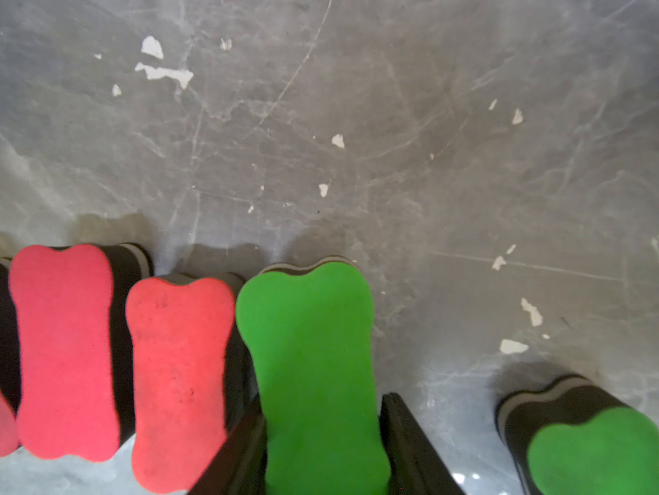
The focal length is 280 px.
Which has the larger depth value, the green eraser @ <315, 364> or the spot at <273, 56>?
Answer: The spot at <273, 56>.
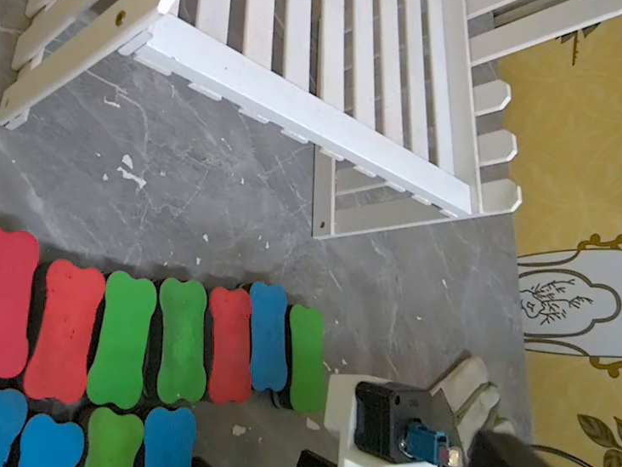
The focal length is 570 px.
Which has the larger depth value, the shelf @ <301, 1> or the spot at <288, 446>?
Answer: The spot at <288, 446>.
